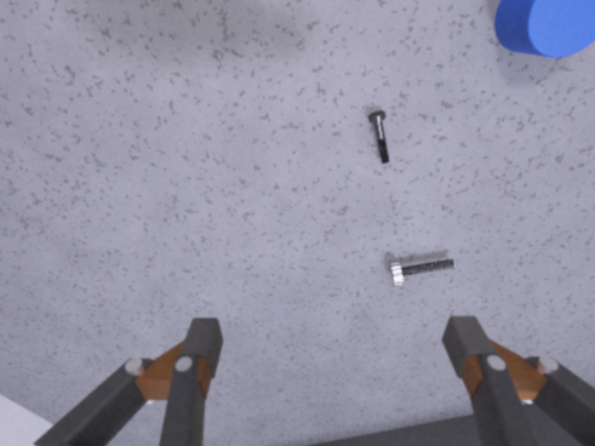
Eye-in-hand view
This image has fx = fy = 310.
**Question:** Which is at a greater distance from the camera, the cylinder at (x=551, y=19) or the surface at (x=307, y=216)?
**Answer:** The surface at (x=307, y=216) is farther.

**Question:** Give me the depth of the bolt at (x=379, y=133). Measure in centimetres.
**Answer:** Around 28.1 cm.

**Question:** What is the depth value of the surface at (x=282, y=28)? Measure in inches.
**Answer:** Approximately 9.8 in.

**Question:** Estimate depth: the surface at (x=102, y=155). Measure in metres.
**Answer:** It's about 0.313 m away.

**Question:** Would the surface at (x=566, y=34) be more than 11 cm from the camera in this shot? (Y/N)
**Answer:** Y

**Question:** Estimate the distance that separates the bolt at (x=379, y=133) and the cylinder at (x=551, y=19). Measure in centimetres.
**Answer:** Close to 13.2 cm.

